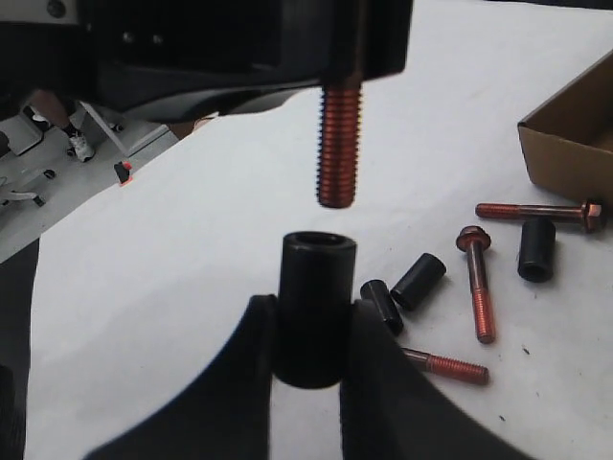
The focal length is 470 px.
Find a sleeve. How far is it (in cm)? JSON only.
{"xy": [316, 307], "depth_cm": 10.8}
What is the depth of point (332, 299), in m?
0.11
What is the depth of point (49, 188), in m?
3.45
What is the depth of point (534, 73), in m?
0.41
